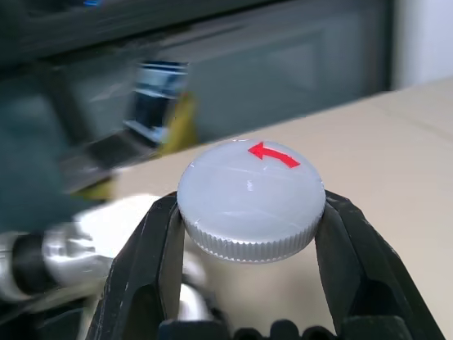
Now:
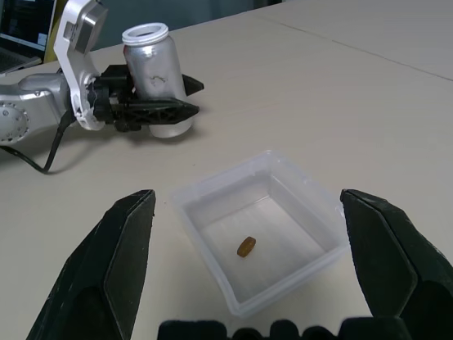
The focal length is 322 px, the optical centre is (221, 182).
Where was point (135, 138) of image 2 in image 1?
hidden
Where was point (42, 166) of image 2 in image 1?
hidden
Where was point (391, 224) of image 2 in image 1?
on the gripper
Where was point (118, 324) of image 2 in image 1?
on the gripper
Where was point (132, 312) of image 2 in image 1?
on the gripper
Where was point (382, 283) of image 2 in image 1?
on the gripper
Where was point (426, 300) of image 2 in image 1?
on the gripper
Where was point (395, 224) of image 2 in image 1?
on the gripper
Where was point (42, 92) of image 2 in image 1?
hidden
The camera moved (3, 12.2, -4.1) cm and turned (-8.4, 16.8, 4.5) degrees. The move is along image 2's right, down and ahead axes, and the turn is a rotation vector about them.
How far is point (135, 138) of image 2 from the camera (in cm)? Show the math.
Same point in image 1: hidden, so can't triangulate
Depth by eye ≈ 43.4 cm
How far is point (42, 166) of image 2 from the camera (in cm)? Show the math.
Same point in image 1: hidden, so can't triangulate
Depth by eye ≈ 39.9 cm
